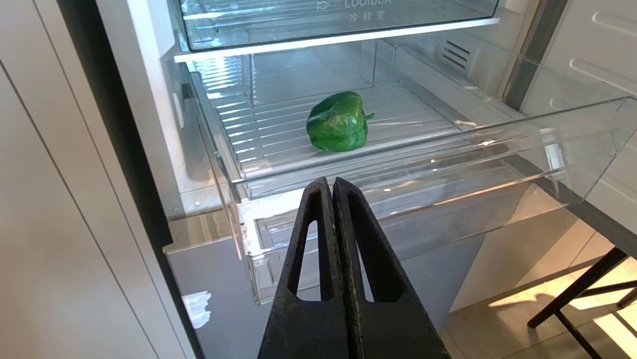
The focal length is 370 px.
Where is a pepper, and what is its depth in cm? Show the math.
Position in the image: (338, 119)
Opposite edges: (306, 121), (366, 121)
Size in pixels = 366 − 306 = 60 px
Real size ≈ 8.3 cm
Distance from the camera = focal length × real size ÷ size in pixels = 370 × 8.3 ÷ 60 = 51.2 cm
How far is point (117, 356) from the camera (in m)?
0.733
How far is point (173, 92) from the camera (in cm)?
44.3
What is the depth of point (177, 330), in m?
0.749
